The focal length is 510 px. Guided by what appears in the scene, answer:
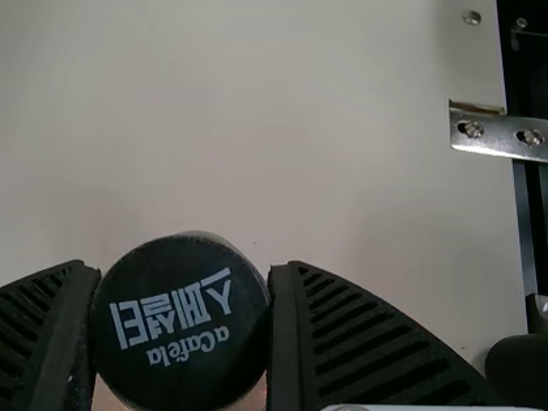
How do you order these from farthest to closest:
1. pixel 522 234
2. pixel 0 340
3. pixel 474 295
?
pixel 522 234 → pixel 474 295 → pixel 0 340

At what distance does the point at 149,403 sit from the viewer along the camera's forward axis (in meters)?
0.100

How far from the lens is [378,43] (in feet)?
1.220

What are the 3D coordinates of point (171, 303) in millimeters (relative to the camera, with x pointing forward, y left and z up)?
(105, 21, -20)

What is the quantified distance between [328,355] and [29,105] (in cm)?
28.6

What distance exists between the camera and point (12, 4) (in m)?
0.340

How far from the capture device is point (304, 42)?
362mm

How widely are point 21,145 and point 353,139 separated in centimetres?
20.6

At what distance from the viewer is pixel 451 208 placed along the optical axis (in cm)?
32.3

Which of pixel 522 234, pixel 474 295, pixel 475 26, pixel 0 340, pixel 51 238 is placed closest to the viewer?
pixel 0 340

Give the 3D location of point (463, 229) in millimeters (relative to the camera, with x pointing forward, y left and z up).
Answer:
(318, -113, -15)

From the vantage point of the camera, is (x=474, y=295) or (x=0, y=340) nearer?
(x=0, y=340)

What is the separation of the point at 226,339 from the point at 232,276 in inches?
0.53

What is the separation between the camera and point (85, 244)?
0.906 ft

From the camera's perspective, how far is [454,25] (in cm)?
39.0

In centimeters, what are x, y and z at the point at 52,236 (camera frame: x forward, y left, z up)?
(27.5, 12.4, -1.7)

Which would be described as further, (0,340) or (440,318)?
(440,318)

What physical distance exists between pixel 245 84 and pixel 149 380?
265 millimetres

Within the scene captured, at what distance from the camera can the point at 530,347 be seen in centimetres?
26.7

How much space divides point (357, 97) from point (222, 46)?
97mm

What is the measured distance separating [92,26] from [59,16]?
0.080 ft

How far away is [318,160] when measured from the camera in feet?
1.060
